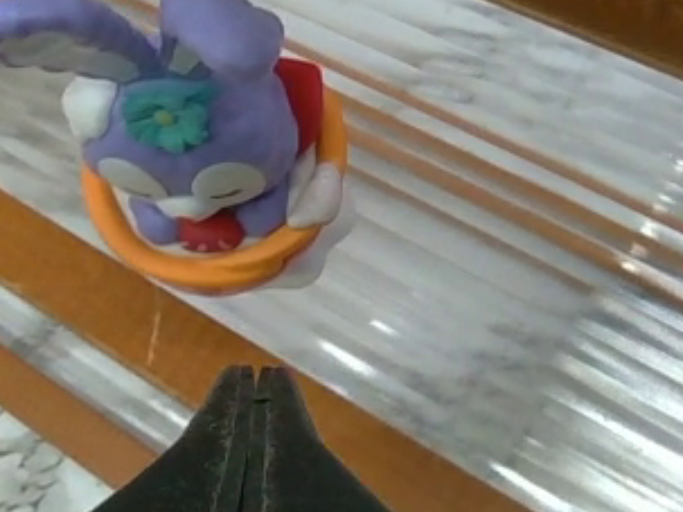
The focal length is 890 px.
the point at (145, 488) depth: 9.2 centimetres
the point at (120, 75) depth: 13.0 centimetres
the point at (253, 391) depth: 13.0 centimetres
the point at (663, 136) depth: 37.2 centimetres
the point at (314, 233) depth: 16.1 centimetres
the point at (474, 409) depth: 34.4 centimetres
